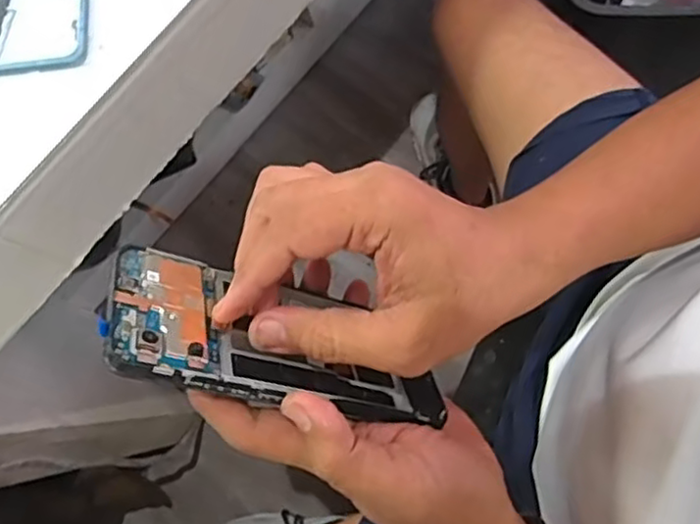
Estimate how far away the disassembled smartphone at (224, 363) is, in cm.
30.7
